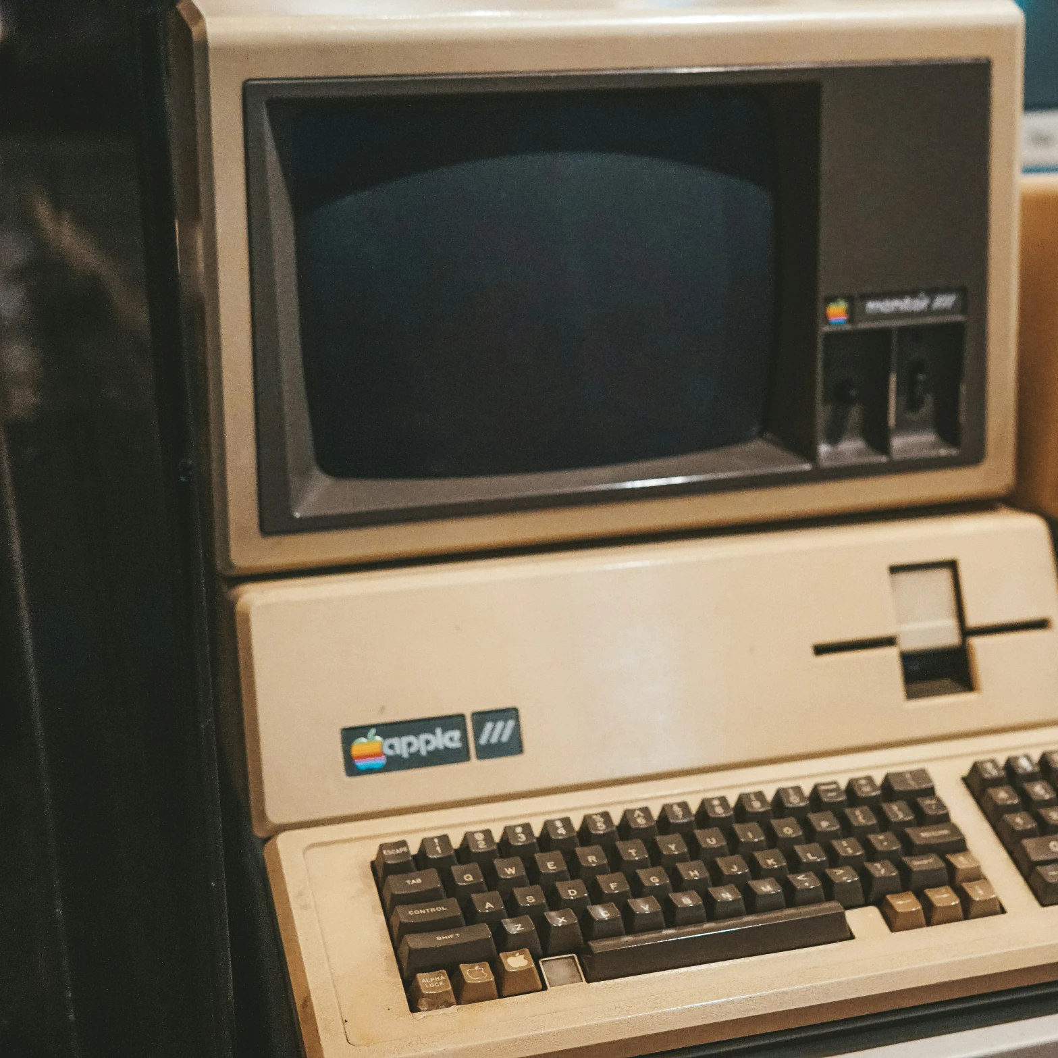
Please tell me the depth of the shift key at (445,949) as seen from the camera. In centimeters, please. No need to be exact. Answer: 99 cm or so.
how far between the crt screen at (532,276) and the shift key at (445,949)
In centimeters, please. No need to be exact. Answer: My estimate is 34 cm.
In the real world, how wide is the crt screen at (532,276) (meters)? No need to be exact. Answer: Probably around 0.24 m.
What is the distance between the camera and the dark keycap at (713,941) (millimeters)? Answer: That's 1021 mm.
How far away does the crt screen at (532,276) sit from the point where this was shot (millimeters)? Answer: The camera is 1133 mm from the crt screen at (532,276).
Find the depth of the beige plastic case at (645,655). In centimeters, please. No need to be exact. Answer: That's 114 cm.
